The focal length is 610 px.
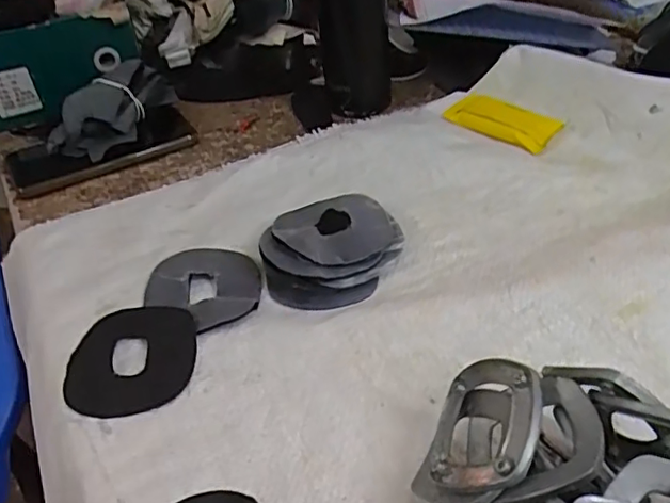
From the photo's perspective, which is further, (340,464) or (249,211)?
(249,211)

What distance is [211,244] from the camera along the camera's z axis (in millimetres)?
453

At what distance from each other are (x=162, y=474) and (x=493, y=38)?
502 millimetres

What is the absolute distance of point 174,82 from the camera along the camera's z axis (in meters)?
0.657

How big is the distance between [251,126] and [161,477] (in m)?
0.383

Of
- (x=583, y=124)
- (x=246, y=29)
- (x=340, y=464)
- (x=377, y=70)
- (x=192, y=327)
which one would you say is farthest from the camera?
(x=246, y=29)

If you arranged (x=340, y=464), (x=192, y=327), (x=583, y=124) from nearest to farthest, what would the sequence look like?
(x=340, y=464)
(x=192, y=327)
(x=583, y=124)

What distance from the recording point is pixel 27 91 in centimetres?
59.8

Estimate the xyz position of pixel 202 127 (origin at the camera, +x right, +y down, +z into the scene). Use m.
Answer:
(-0.131, -0.123, 0.605)

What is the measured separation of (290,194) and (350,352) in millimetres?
161

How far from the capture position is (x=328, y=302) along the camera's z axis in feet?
1.316

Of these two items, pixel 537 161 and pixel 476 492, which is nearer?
pixel 476 492

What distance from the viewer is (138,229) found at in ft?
1.571

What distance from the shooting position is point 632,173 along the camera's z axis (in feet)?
1.617

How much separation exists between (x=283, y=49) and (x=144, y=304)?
429 mm

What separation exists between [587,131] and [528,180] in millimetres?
98

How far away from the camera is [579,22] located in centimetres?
64.5

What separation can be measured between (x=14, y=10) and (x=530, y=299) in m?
0.585

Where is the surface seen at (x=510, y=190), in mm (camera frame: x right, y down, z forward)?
(140, -49, 488)

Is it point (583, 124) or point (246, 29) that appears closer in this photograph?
point (583, 124)

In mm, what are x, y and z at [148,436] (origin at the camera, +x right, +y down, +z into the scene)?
(-102, 102, 336)

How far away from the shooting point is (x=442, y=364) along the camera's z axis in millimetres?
357

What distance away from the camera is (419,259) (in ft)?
1.416
